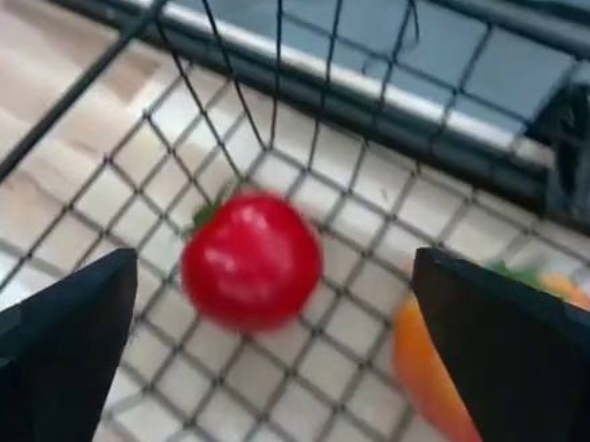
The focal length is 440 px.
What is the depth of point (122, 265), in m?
0.095
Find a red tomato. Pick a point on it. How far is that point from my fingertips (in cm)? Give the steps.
Where the fingertips would meet: pixel (287, 271), depth: about 10.9 cm
Red tomato: pixel (251, 255), depth: about 18.2 cm
Forward = object depth - fingertip depth = 18.2 - 10.9 = 7.3 cm
Right of the fingertips: about -0.8 cm
Down from the fingertips: about 0.6 cm
Distance = sqrt(forward^2 + right^2 + down^2) = sqrt(7.3^2 + (-0.8)^2 + 0.6^2) = 7.4 cm
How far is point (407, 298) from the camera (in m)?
0.228
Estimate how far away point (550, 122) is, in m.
0.235
